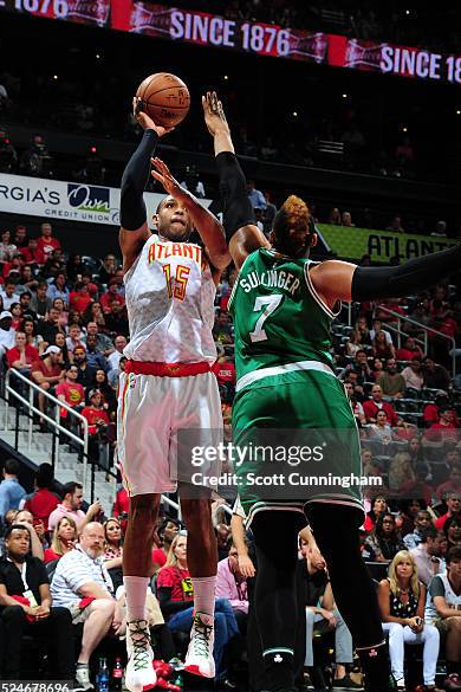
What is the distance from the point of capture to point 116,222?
2150cm

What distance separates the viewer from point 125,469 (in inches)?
230

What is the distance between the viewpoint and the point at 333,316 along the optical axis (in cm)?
501

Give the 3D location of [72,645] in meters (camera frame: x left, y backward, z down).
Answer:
(1.25, -9.11, 2.38)

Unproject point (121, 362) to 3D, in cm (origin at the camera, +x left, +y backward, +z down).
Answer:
(141, -1474, 21)

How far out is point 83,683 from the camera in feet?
29.4

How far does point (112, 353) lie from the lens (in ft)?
51.8

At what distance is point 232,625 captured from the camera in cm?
978

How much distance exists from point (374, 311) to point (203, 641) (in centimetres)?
1625

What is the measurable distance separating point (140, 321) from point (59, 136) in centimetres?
1923

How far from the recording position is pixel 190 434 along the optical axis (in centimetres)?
594

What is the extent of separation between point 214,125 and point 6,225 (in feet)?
51.4

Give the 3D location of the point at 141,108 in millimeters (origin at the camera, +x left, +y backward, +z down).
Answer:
(471, -6037, -1253)

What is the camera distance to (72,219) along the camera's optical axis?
21141 mm

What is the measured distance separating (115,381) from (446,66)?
15.7m

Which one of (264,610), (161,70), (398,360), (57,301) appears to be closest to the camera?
(264,610)

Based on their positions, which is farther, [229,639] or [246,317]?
[229,639]

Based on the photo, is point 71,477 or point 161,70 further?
point 161,70

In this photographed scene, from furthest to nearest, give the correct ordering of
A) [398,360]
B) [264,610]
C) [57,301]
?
[398,360] → [57,301] → [264,610]

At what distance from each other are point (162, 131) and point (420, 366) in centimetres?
1409

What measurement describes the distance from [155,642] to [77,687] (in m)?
1.11

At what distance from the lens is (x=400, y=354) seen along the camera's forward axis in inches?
799

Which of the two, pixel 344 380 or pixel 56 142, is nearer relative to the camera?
pixel 344 380
